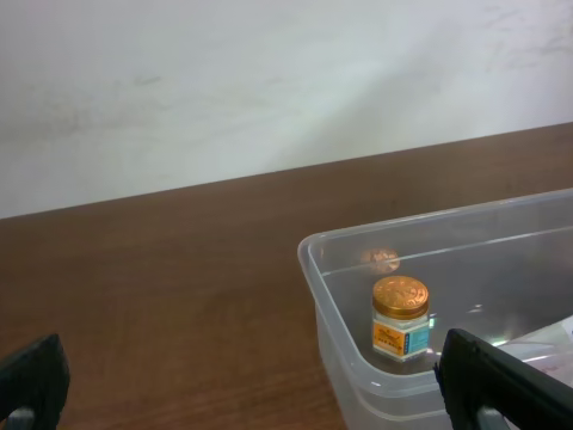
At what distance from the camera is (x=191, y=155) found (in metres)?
0.60

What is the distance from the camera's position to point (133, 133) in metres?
0.56

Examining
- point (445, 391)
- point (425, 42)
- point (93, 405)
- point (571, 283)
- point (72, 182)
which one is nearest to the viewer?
point (445, 391)

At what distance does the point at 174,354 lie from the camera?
12.66 inches

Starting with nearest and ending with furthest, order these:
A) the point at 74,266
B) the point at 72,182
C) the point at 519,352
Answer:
1. the point at 519,352
2. the point at 74,266
3. the point at 72,182

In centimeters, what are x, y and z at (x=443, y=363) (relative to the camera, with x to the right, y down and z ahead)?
(3.9, 3.7, 9.8)

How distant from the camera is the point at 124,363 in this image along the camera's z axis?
313 millimetres

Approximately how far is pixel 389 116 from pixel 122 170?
438mm

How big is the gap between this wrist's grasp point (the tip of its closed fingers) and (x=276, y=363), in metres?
0.23

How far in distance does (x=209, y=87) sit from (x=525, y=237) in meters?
0.44

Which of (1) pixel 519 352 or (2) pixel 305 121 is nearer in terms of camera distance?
(1) pixel 519 352

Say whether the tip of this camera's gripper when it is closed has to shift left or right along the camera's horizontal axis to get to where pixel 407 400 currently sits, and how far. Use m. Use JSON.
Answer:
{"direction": "right", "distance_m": 0.065}

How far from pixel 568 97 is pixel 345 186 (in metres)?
0.47

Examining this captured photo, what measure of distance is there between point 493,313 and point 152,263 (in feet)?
1.14

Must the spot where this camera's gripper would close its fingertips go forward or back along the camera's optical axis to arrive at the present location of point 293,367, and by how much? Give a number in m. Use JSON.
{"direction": "forward", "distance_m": 0.210}

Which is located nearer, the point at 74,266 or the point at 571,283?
the point at 571,283

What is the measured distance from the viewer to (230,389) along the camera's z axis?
289 millimetres

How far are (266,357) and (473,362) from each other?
0.25 meters

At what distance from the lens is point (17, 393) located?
7.2 cm

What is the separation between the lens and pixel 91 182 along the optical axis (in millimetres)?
578

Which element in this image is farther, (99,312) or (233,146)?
(233,146)

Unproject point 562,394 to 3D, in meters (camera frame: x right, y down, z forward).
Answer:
(0.045, 0.029, 0.067)

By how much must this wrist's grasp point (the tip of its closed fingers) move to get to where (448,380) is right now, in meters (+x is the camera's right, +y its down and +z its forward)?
(0.047, 0.006, 0.000)

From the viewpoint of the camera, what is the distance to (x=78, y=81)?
0.51 metres

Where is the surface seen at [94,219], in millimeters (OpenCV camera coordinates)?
(-279, 6, 543)

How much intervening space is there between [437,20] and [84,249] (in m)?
0.60

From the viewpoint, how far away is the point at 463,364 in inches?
3.48
